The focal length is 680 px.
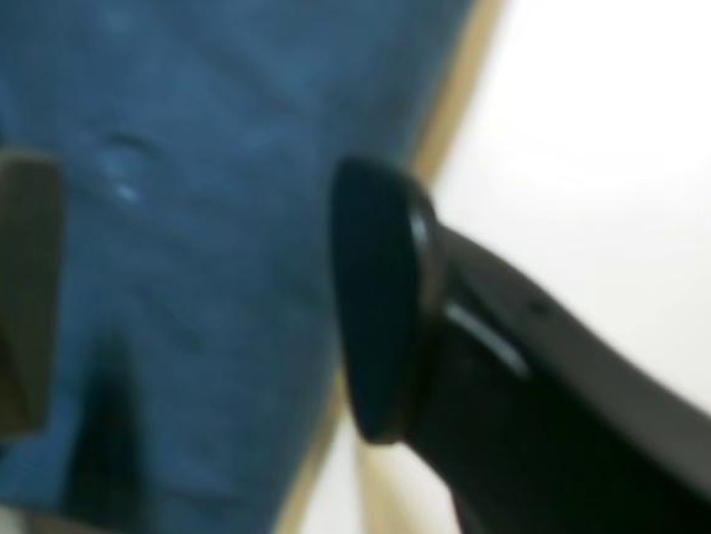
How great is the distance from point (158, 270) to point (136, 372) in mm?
26

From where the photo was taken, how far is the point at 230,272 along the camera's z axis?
0.155 meters

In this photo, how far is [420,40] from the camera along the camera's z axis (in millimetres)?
156

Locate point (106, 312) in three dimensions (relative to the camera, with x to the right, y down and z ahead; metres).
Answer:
(-0.062, 0.011, 0.161)

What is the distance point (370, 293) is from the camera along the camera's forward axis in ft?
0.321

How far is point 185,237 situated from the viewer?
156mm

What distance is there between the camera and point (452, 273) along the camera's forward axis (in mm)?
87

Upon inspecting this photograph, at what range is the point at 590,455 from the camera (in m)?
0.068

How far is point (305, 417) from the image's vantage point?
0.157 meters

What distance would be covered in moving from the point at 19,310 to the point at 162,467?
8.2cm

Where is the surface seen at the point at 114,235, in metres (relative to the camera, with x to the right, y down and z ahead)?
(-0.060, -0.008, 0.161)

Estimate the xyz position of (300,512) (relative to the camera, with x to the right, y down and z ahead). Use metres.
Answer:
(-0.013, 0.057, 0.160)

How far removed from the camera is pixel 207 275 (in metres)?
0.155

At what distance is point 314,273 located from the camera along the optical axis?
154mm

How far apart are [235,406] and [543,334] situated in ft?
0.305

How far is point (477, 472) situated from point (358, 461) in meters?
0.080

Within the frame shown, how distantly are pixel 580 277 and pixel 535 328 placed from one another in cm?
8.0
